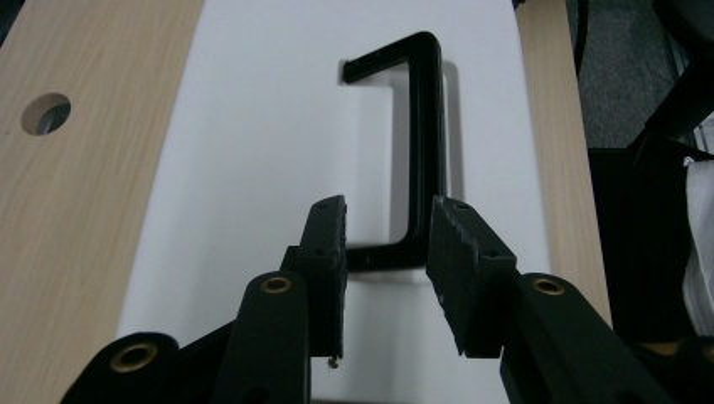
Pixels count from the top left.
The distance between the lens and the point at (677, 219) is 396 mm.
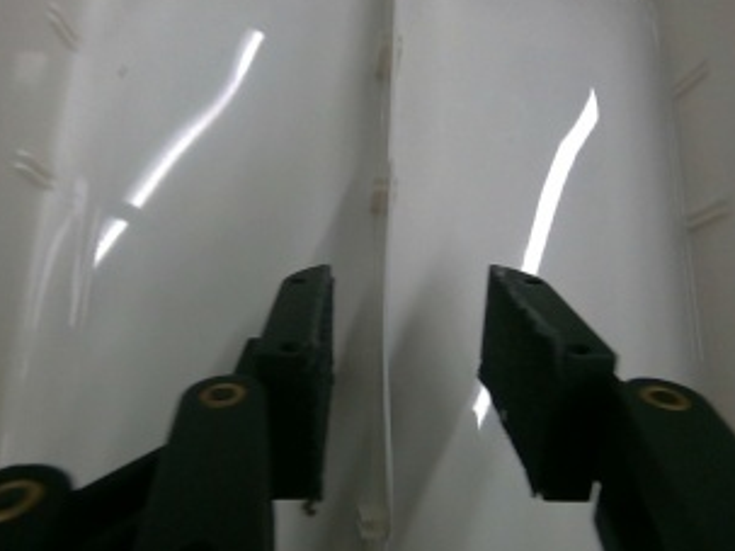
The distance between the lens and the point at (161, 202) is 134 mm.
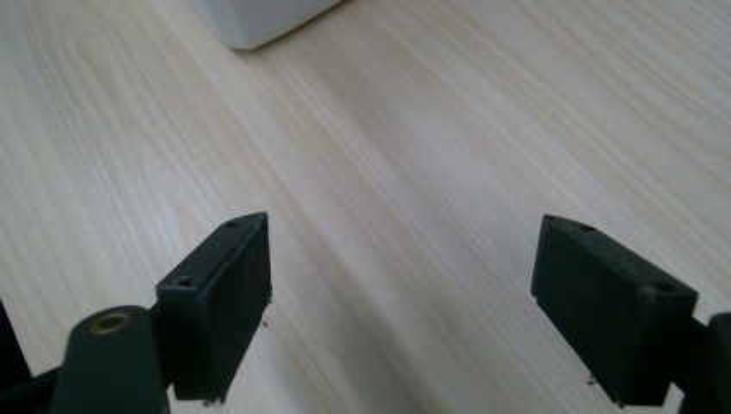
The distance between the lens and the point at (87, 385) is 48 mm.
